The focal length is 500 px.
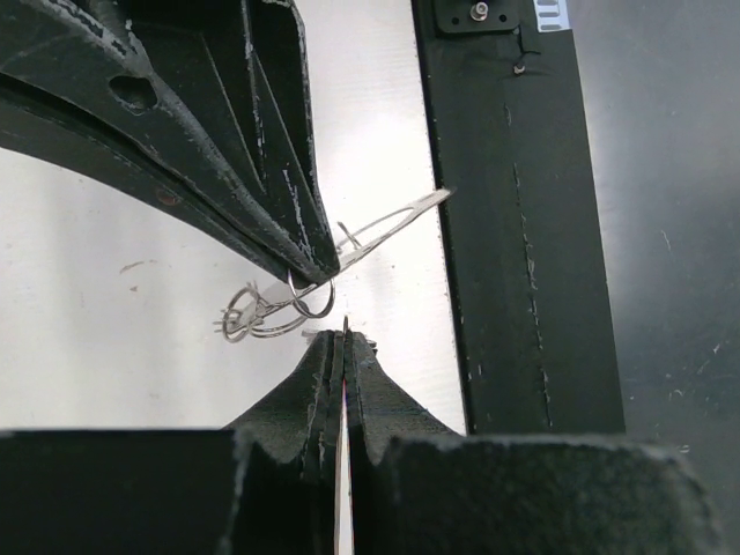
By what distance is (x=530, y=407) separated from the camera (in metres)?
0.406

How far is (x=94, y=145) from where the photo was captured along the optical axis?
0.105m

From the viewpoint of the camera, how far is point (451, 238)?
15.72 inches

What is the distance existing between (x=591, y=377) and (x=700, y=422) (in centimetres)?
11.1

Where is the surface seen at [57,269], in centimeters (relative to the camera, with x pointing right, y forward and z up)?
(-22.3, 34.7, 0.5)

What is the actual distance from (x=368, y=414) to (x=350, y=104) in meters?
0.341

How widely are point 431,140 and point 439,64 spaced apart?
0.198ft

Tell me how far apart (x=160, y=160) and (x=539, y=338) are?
35.7 cm

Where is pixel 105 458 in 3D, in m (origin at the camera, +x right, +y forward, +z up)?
(-0.017, 0.032, -0.012)

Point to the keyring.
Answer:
(397, 219)

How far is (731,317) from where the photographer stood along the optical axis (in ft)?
1.451

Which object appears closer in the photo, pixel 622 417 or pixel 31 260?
pixel 31 260

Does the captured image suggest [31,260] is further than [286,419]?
Yes

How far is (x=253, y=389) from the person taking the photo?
0.370 meters

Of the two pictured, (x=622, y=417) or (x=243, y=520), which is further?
(x=622, y=417)

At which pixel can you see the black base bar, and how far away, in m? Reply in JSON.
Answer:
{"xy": [513, 231], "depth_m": 0.408}

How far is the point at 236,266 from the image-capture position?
37.0cm

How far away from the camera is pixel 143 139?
105 millimetres

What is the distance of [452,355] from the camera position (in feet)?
1.299
